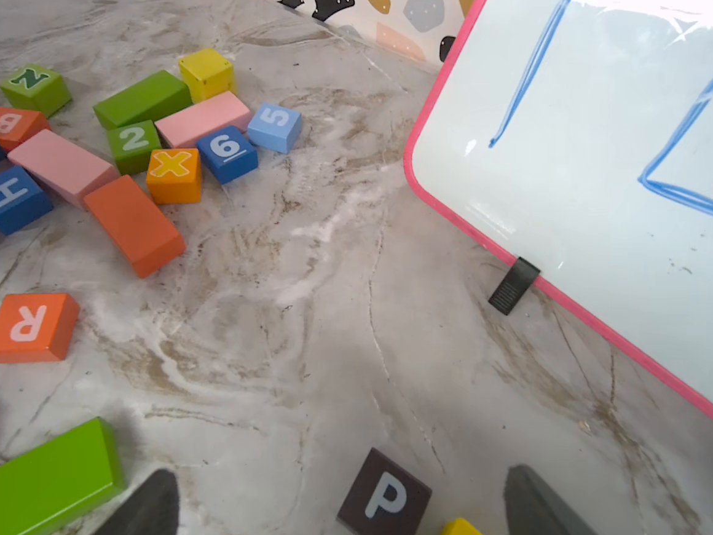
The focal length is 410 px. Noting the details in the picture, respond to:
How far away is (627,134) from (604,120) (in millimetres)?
12

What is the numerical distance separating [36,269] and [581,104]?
30.0 cm

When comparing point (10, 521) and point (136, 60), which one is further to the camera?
point (136, 60)

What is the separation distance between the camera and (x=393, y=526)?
0.555 ft

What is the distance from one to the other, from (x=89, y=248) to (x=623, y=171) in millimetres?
288

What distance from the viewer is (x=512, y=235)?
0.234 meters

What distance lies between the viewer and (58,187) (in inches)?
9.57

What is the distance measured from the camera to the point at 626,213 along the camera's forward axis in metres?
0.202

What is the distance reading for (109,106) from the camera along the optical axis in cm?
28.1

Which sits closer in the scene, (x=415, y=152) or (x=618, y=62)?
(x=618, y=62)

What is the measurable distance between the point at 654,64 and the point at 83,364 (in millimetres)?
297

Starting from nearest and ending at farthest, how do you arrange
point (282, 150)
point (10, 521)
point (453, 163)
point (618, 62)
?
point (10, 521), point (618, 62), point (453, 163), point (282, 150)

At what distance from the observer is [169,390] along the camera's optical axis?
202 mm

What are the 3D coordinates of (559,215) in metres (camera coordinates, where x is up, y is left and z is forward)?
(0.026, -0.105, 0.219)

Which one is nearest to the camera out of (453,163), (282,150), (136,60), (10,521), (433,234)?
(10,521)

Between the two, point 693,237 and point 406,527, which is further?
point 693,237

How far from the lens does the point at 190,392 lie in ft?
0.662

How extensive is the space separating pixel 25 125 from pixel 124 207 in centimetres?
10.3

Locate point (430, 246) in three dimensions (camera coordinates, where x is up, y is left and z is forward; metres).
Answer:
(0.012, -0.046, 0.263)

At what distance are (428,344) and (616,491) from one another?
0.104m

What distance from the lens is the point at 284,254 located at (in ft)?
0.819

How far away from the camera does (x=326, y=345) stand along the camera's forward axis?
0.727 ft

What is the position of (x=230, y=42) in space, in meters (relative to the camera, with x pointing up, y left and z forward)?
(0.187, 0.114, 0.361)
